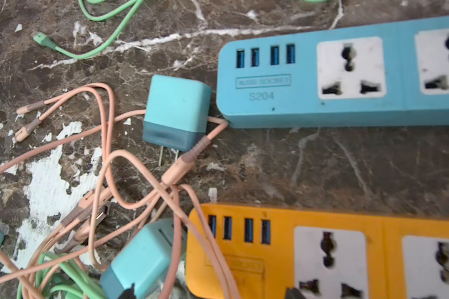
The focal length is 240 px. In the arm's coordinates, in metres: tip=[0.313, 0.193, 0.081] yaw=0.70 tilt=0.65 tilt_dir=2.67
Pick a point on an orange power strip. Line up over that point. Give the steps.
Orange power strip: at (385, 257)
Spot straight below the gripper: (232, 243)
Gap right in the image: about 0.075 m
Gap up in the image: about -0.001 m
Image right, in the arm's axes = (cos(yaw), sin(yaw)) = (cos(0.70), sin(0.70)) = (0.765, 0.644)
Image up, in the arm's axes = (-sin(yaw), cos(yaw)) = (-0.644, 0.765)
Move = gap right * image right + gap up * image up = 0.075 * (0.765, 0.644) + (-0.001) * (-0.644, 0.765) = (0.058, 0.048) m
Target = tip + move = (0.313, 0.193) + (0.058, 0.048) = (0.371, 0.241) m
Length of the move = sqrt(0.058^2 + 0.048^2) = 0.075 m
Lined up before moving (within 0.02 m)? 0.075 >= 0.02, so no
